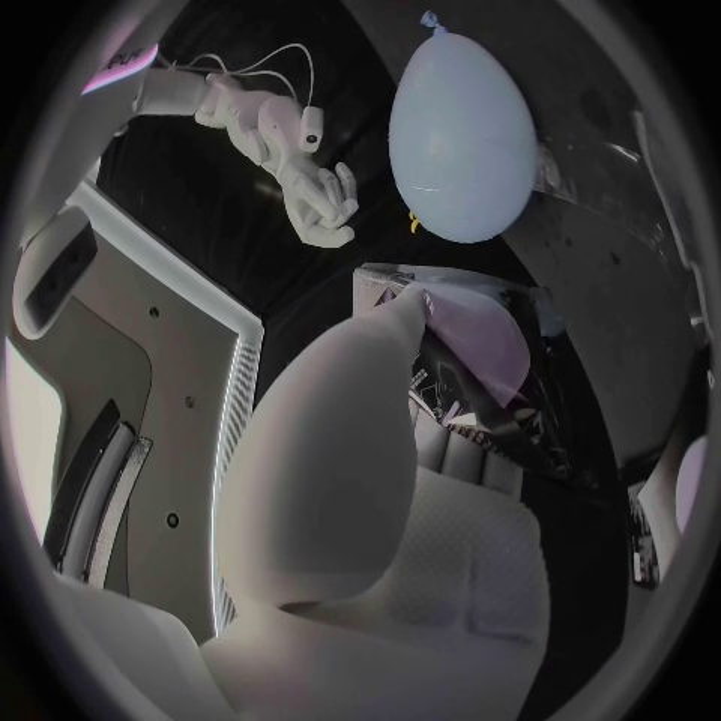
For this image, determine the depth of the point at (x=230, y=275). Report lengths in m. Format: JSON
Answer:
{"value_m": 1.44}
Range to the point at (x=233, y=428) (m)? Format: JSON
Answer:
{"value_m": 1.33}
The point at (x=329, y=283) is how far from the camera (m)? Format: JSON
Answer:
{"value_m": 1.28}
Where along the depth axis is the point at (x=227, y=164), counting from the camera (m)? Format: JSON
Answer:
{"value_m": 0.80}
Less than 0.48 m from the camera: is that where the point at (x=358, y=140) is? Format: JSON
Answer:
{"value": false}
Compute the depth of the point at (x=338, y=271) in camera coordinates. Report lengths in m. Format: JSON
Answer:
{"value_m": 1.25}
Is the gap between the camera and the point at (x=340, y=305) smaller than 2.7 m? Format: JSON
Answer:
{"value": true}
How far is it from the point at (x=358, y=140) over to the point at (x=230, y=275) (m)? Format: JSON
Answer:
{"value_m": 1.30}
